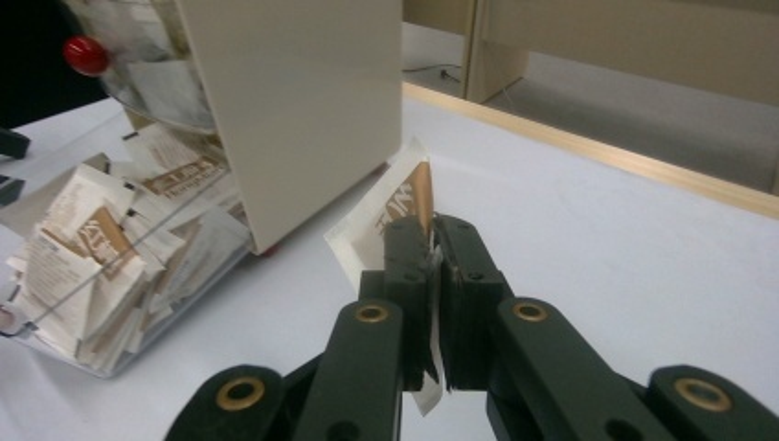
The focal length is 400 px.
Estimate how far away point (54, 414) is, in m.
0.199
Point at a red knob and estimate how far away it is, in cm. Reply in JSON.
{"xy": [85, 52], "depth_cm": 18.6}
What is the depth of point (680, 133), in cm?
163.3
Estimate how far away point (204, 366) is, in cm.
21.6
